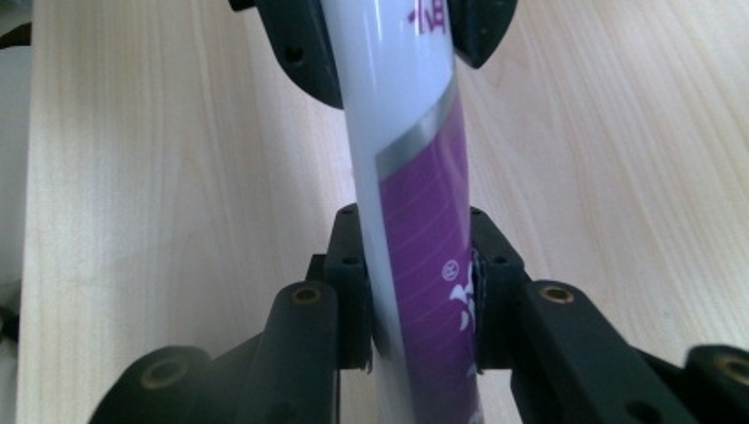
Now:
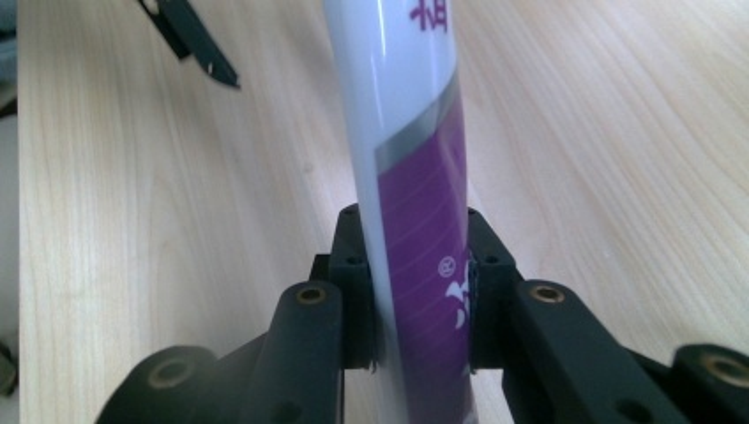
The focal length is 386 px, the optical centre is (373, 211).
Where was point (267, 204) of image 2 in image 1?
[306, 206]
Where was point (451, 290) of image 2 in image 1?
moved
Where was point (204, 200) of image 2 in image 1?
[236, 192]
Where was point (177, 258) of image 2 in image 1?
[202, 254]
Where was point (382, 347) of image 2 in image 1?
on the gripper
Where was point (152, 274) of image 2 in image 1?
[174, 269]
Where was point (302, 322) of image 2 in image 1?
on the gripper
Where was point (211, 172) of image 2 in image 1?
[246, 161]
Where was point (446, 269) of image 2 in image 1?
moved
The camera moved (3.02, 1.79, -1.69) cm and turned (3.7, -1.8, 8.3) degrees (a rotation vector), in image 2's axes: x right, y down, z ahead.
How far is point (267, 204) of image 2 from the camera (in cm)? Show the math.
In image 1: (306, 206)
Lens distortion: small
Without the rotation = (306, 206) rotated by (-3.7, 1.8, -8.3) degrees = (320, 240)
Disparity in x = 320 − 267 = 53 px
Pixels from centre = 320 − 373 = -53 px
Depth = (focal length × move right − pixels from centre × move ahead) ÷ disparity = (386 × 3.02 − (-53) × (-1.69)) ÷ 53 = (1165.72 − 89.57) ÷ 53 = 1076.15 ÷ 53 = 20.3 cm
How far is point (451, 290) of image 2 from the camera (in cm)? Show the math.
In image 1: it moved, so can't triangulate
Depth ≈ 7.1 cm
